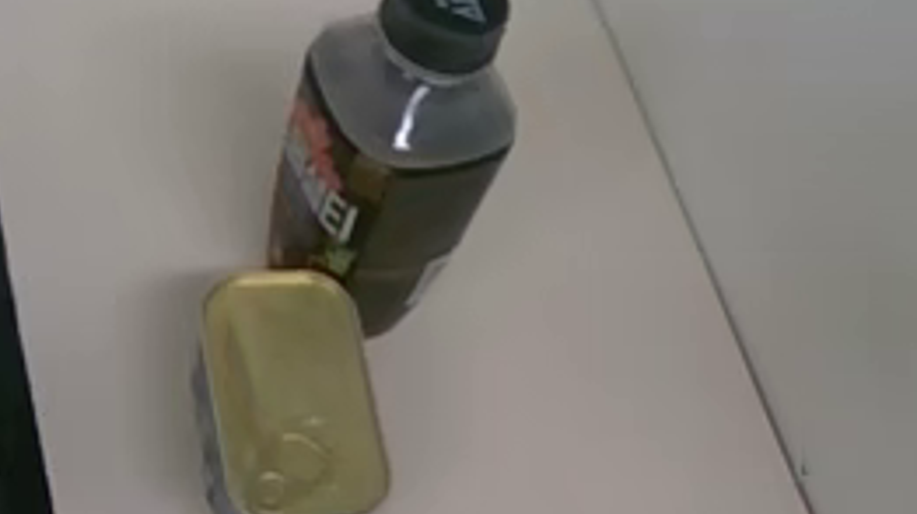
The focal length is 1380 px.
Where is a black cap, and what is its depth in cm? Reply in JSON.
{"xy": [442, 15], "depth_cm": 42.8}
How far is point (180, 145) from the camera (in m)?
0.570
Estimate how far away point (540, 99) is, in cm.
65.8
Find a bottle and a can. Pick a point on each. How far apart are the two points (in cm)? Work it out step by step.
Bottle: pixel (404, 120), depth ≈ 44.9 cm
Can: pixel (285, 400), depth ≈ 47.6 cm
Offset across the image ≈ 10.1 cm
Depth offset = 47.6 - 44.9 = 2.7 cm
Distance = sqrt(offset across the image^2 + depth offset^2) = sqrt(10.1^2 + 2.7^2) = 10.5 cm
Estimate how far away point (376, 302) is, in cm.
52.6
